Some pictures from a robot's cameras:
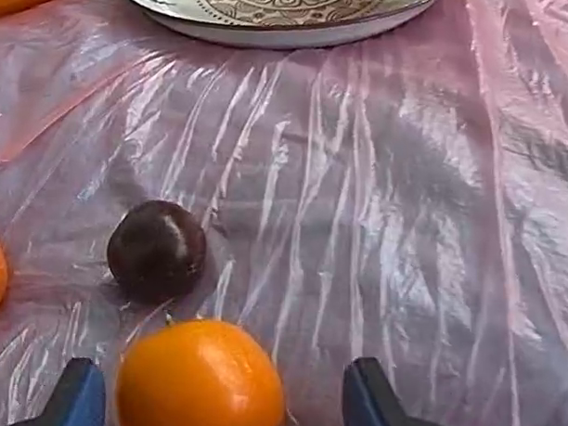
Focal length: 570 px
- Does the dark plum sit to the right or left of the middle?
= left
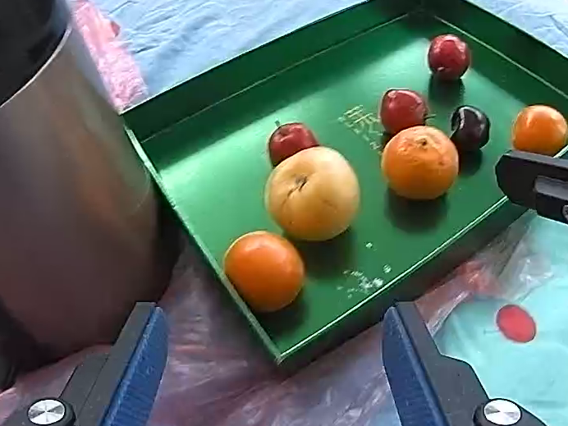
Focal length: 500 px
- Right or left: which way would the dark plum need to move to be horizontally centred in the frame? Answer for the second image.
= left
